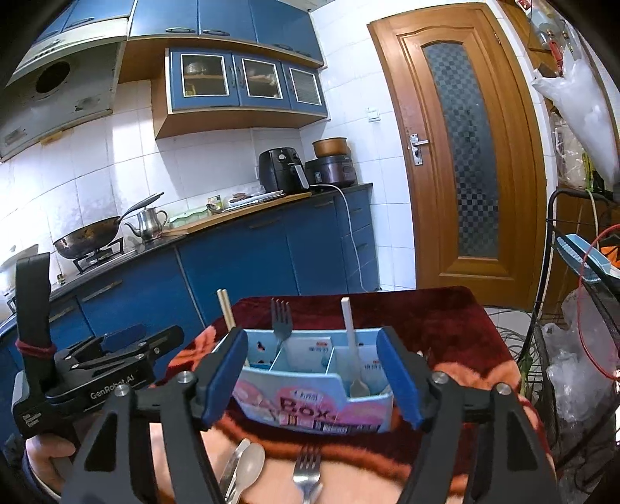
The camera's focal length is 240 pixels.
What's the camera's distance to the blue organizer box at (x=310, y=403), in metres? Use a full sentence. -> From the viewpoint of this photo, the blue organizer box at (x=310, y=403) is 0.204 m away.
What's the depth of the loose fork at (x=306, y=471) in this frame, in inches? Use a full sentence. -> The loose fork at (x=306, y=471) sits 6.6 in from the camera.
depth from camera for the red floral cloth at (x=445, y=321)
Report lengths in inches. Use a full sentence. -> The distance between the lens and the red floral cloth at (x=445, y=321) is 14.1 in.
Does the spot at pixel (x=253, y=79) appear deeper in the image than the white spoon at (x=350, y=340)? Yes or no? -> Yes.
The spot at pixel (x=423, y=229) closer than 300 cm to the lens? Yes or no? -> Yes.
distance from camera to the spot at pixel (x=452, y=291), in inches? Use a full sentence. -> The range from the camera to the spot at pixel (x=452, y=291) is 17.2 in.
